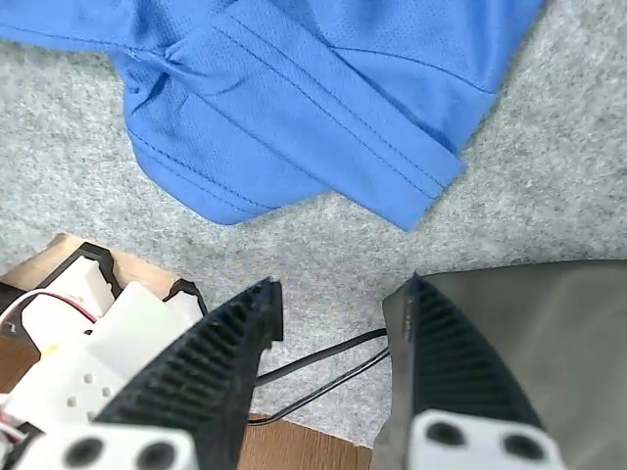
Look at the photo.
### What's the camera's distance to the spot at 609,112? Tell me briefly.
17.0cm or so.

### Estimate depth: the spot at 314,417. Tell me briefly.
28.0cm, roughly.

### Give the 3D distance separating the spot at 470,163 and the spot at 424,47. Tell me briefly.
About 5.2cm.

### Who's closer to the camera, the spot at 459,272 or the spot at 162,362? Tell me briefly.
The spot at 162,362 is the nearer one.

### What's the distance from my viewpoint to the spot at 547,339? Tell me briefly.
19.9cm.

